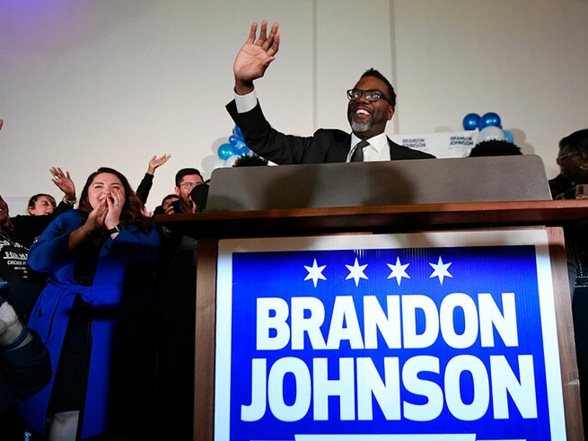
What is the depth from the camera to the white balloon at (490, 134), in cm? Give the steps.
Edges: (477, 136), (504, 134)
Actual span across the view ≈ 26.1 cm
Apparent span = √((504 - 477)² + (136 - 134)²) = 27 px
Focal length ≈ 500 px
Depth = focal length · actual span / apparent span = 500 · 26.1 / 27 = 483.3 cm
